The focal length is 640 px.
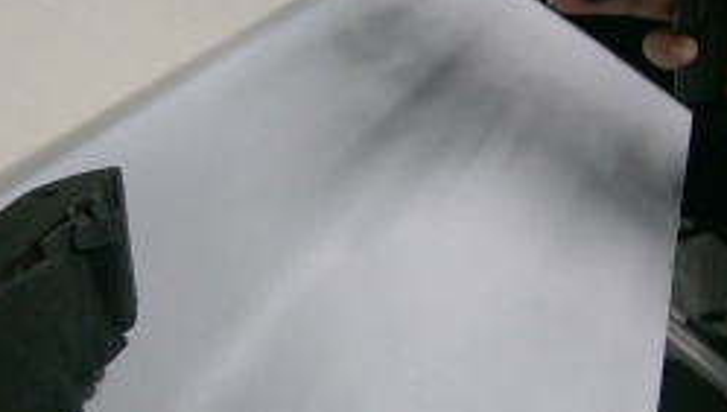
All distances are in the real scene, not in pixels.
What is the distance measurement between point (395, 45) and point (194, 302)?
21.5 cm

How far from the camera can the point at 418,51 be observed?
1.247 feet

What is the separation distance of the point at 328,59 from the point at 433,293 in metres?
0.143

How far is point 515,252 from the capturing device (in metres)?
0.300

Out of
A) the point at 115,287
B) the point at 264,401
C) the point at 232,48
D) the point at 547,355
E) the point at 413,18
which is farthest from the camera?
the point at 413,18

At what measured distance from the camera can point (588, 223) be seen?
0.339 meters

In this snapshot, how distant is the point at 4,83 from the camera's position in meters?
0.221

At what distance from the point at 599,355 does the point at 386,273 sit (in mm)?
105

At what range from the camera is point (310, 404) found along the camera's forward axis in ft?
0.688

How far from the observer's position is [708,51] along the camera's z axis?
0.323m

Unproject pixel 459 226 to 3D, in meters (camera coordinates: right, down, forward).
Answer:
(0.045, 0.009, 0.295)

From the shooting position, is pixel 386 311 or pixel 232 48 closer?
pixel 386 311

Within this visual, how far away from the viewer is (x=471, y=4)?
45.1cm

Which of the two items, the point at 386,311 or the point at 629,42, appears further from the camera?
the point at 629,42

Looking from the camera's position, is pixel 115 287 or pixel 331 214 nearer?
pixel 115 287

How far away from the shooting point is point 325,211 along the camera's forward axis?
0.266 metres

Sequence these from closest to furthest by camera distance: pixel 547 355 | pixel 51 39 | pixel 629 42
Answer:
pixel 51 39 < pixel 547 355 < pixel 629 42

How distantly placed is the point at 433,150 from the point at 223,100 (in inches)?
4.26

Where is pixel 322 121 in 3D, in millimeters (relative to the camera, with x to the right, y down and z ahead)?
(-19, -40, 301)

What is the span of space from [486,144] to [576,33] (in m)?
0.210

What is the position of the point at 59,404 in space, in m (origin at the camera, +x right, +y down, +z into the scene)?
(-0.035, 0.023, 0.075)

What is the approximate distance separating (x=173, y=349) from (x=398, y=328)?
0.276ft

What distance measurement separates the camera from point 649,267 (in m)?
0.338
